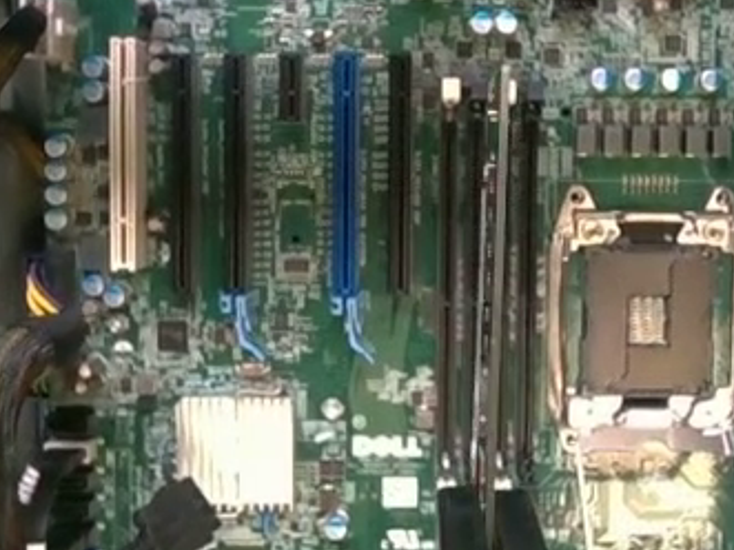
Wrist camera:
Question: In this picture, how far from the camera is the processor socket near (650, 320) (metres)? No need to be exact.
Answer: 0.34m.

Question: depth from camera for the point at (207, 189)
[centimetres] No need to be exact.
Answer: 34cm.

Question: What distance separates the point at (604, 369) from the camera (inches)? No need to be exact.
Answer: 13in.

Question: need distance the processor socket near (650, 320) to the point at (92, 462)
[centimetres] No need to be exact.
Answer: 22cm.

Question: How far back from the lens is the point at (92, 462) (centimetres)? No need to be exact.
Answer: 35cm.

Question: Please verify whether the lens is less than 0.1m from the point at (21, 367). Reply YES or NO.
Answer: NO.

